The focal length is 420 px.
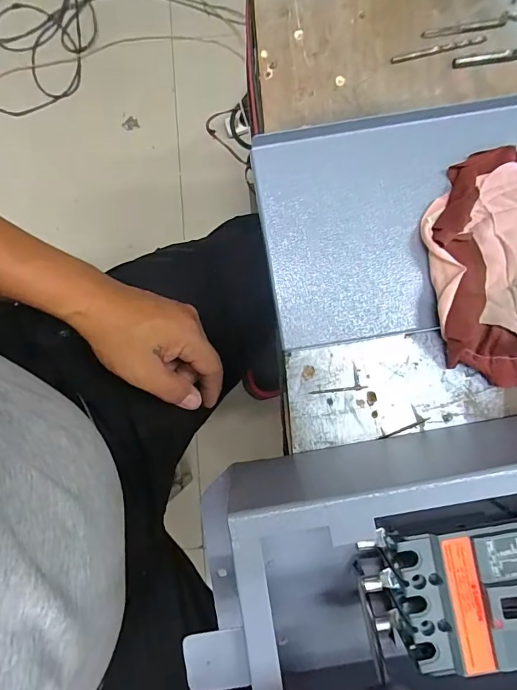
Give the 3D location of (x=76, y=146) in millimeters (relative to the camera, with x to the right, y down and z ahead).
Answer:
(-463, -507, 1042)

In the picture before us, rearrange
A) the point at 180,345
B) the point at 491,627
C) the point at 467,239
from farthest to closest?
the point at 180,345 > the point at 467,239 > the point at 491,627

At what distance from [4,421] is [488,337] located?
33.2 centimetres

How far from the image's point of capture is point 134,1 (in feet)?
3.27

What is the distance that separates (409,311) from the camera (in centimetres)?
31.0

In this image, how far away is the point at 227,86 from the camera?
1024mm

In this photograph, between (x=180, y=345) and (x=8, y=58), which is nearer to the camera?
(x=180, y=345)

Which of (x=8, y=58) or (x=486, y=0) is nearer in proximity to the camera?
(x=486, y=0)

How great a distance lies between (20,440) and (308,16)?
37.1cm

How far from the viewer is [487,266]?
0.979 feet

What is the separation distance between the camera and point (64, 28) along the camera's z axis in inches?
38.79

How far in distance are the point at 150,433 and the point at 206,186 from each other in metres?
0.75

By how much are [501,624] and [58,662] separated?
0.820 ft

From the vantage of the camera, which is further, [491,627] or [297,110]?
[297,110]

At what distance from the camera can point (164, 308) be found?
14.07 inches

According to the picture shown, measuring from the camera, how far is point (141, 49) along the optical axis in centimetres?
99.3

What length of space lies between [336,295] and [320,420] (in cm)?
9.4

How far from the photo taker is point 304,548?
1.007 ft

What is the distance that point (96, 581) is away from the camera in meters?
0.28

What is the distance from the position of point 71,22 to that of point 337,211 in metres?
1.09

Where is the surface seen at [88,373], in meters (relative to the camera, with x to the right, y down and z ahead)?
(-0.170, 0.028, 0.414)

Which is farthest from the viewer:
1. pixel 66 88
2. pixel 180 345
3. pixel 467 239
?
pixel 66 88

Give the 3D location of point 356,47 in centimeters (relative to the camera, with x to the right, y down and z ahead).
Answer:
(7.5, -22.6, 31.5)
